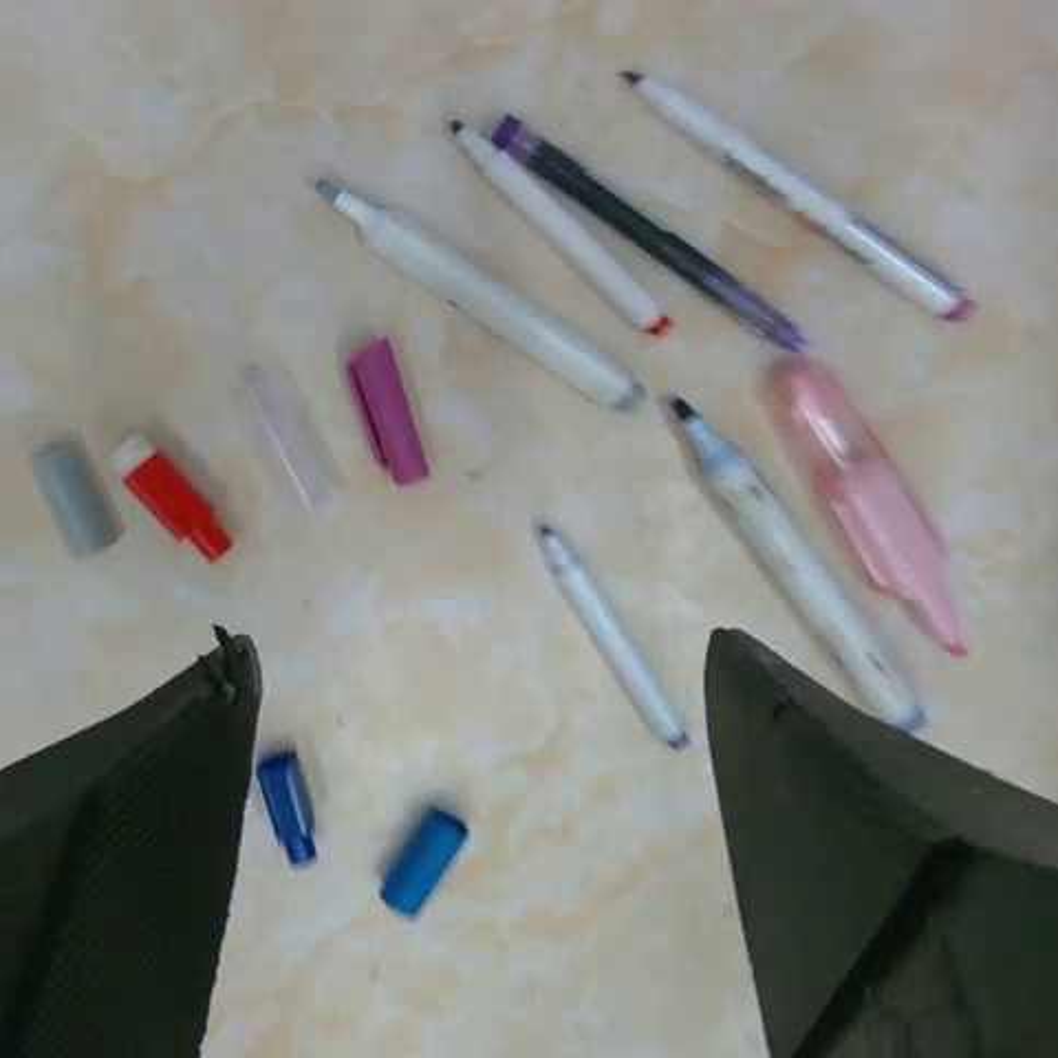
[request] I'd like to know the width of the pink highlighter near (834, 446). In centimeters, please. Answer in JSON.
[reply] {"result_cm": 2.6}
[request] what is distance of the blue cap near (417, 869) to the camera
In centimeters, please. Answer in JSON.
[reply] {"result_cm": 29.1}
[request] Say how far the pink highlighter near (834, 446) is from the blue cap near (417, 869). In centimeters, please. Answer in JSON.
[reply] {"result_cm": 18.4}
